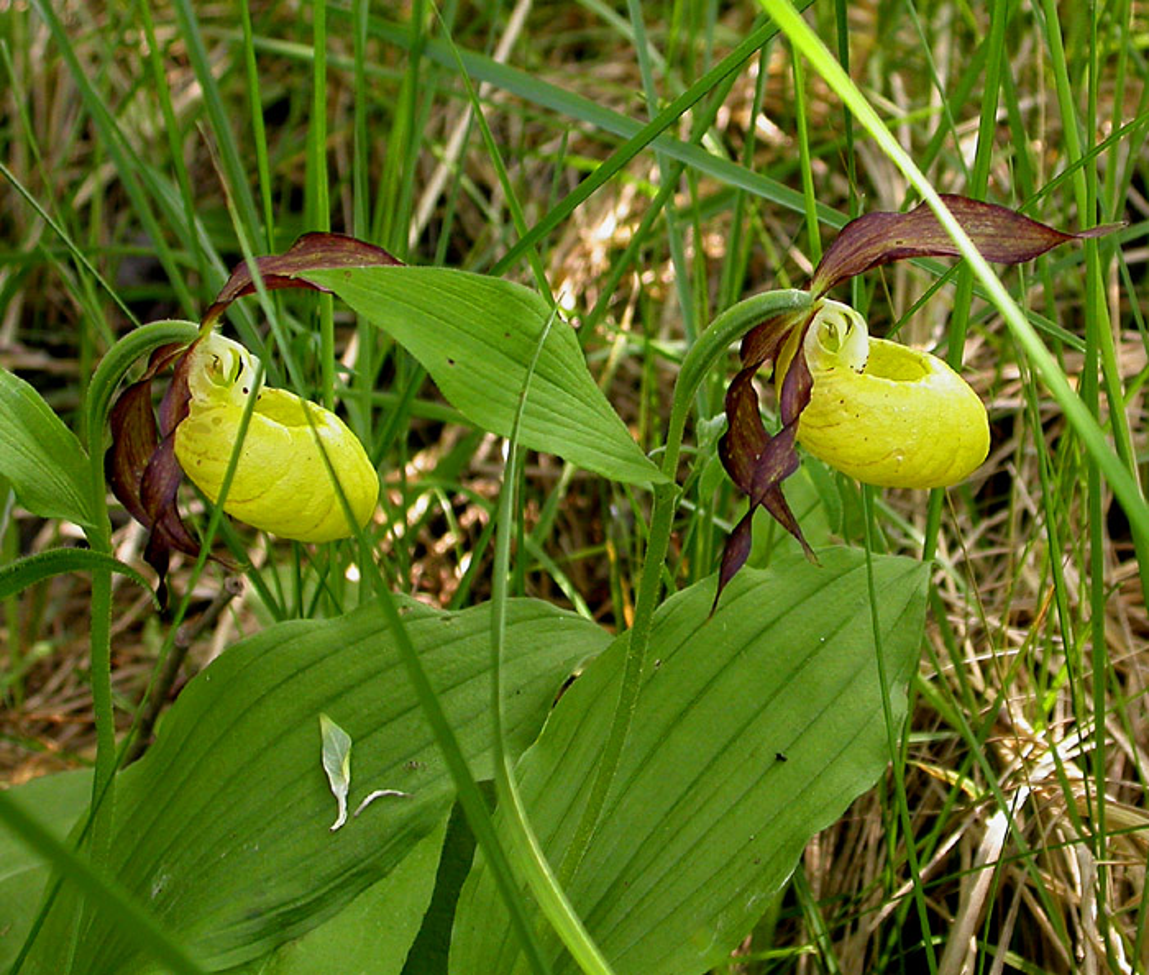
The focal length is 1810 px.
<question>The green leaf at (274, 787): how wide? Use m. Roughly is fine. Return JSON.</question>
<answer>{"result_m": 0.05}</answer>
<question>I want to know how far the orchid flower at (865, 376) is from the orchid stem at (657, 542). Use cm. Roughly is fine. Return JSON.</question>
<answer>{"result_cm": 5}</answer>
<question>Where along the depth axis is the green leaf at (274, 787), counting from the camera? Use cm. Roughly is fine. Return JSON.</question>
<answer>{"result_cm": 32}</answer>
